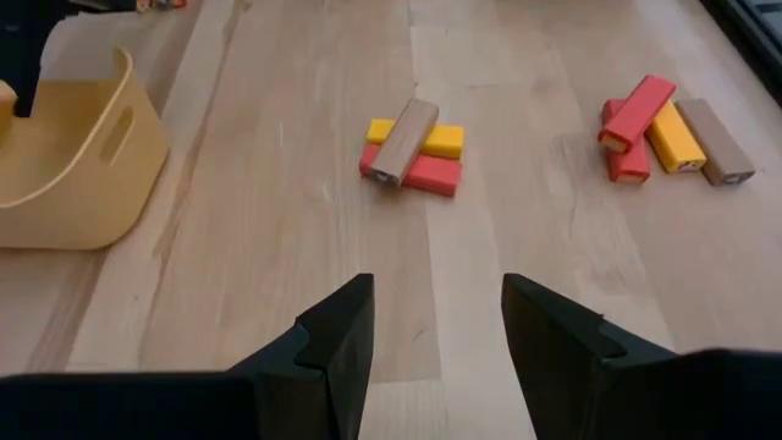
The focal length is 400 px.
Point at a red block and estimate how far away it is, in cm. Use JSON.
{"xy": [623, 130], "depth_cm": 28.4}
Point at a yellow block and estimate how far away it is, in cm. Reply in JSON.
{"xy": [677, 148], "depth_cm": 29.0}
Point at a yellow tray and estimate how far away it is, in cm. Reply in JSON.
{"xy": [82, 152], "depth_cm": 23.1}
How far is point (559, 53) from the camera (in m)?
0.376
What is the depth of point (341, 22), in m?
0.419
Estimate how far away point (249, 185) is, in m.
0.313
